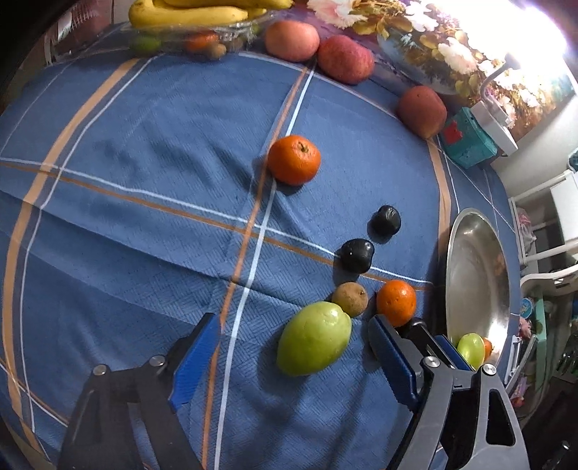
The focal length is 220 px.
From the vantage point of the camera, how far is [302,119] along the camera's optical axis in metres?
0.19

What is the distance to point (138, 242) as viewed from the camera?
12.4cm

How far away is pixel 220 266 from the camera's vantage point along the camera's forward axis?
140 mm

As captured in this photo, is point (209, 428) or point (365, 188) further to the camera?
point (365, 188)

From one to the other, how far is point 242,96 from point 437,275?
27.4cm

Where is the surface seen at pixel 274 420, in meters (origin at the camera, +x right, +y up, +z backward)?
(-0.013, -0.120, -0.126)

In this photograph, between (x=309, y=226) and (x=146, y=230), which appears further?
(x=309, y=226)

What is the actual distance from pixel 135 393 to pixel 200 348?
0.122 ft

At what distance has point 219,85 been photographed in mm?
169

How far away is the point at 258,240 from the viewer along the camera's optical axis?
0.499ft

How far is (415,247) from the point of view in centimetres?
20.0

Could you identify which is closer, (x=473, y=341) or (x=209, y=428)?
(x=209, y=428)

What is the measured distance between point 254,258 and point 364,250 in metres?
0.08

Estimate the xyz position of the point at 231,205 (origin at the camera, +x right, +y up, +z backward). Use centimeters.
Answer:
(-4.3, 3.5, -15.2)

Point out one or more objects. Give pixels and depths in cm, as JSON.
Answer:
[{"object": "green fruit", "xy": [313, 339], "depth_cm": 11.8}]

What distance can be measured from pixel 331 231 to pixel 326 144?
3.46 inches

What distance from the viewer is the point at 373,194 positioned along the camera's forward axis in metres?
0.20

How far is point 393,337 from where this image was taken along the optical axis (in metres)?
0.09
